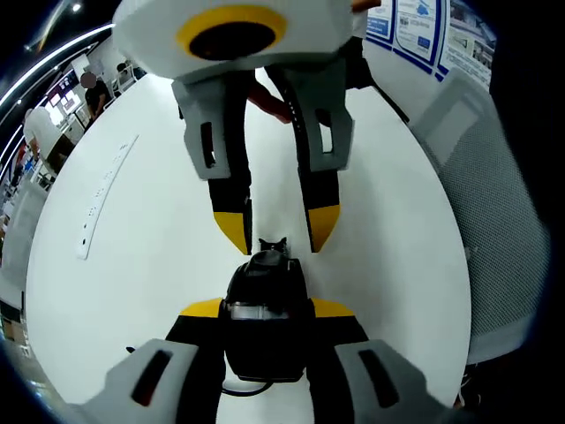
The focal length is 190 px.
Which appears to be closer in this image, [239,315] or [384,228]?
[239,315]

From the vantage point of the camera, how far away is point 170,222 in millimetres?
197

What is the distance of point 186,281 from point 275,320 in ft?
0.41

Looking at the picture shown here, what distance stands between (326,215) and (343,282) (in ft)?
0.27

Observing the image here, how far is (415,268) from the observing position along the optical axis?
14.9 centimetres

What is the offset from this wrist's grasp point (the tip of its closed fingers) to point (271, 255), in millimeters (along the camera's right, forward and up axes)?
(-5, 3, 33)

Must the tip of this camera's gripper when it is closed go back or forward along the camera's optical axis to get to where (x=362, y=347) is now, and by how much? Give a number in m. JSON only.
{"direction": "back", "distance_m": 0.066}

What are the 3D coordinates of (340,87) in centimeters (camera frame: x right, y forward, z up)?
(3.2, 6.9, 6.2)

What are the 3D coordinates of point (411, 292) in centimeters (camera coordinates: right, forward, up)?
(14.1, 13.8, -7.9)

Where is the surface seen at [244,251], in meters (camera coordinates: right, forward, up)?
(-0.022, 0.134, -0.026)

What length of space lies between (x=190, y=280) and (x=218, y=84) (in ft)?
0.55

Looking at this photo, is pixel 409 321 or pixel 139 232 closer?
pixel 409 321

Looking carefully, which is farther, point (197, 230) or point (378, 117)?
point (378, 117)

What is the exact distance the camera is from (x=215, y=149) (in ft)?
0.30

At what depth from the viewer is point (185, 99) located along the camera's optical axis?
73 mm

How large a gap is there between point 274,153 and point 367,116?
20.3 centimetres

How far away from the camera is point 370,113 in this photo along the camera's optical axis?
0.28m

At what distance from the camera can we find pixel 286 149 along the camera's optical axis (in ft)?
0.77

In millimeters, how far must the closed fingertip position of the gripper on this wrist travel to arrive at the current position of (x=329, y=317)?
46

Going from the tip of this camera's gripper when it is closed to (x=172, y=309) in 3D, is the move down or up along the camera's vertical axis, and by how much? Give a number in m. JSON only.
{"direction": "down", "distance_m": 0.036}

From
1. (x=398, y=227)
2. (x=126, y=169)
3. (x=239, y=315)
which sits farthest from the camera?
(x=126, y=169)

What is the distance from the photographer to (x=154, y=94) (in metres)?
0.46

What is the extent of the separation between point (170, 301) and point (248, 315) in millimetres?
127

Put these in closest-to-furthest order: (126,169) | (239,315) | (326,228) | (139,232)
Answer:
(239,315) → (326,228) → (139,232) → (126,169)

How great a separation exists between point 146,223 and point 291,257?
7.30 inches

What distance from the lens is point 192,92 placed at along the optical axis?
0.07 m

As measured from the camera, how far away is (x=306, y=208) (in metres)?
0.11
